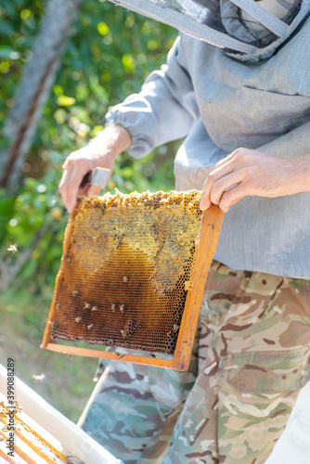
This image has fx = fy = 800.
Can you tell how far the wooden honeycomb frame at 187,313 is from the camera?

1.47 metres from the camera.

How wide is the wooden honeycomb frame at 187,313 from the gripper's point of view?

Just about 0.33 metres.

